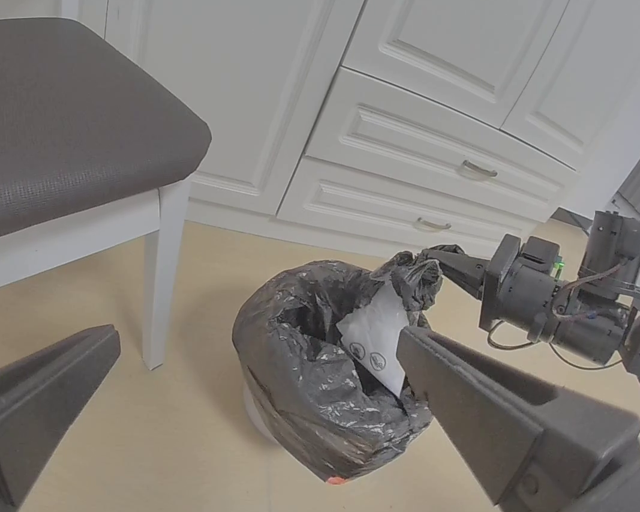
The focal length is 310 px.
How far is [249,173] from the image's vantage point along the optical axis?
1.959 ft

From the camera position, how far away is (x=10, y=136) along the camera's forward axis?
110 mm

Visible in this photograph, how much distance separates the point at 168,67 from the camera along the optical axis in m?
0.40

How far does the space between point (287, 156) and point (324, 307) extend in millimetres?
321

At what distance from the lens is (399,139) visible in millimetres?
580

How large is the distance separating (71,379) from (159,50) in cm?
51.3

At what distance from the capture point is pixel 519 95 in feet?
1.82

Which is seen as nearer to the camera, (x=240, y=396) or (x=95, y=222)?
(x=95, y=222)

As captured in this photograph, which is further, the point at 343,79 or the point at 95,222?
the point at 343,79

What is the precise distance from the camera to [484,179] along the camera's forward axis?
0.69 meters

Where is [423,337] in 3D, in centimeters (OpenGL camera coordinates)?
(3.2, -2.5, -9.6)

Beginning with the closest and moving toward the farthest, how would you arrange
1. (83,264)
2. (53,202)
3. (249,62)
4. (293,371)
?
(53,202), (293,371), (249,62), (83,264)

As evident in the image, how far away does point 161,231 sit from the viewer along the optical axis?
238mm

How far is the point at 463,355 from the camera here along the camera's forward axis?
0.262 ft

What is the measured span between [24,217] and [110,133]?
0.243ft

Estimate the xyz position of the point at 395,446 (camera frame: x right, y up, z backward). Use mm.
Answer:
(87, -208, -328)

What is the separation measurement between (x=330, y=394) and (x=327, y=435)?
0.146ft

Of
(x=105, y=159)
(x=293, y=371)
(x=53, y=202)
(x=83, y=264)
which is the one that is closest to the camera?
(x=53, y=202)

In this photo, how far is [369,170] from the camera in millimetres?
630

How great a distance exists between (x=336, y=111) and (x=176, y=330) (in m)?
0.49

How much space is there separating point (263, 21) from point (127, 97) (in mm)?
320

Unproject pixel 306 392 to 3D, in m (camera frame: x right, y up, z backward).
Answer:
(-0.010, -0.138, -0.314)
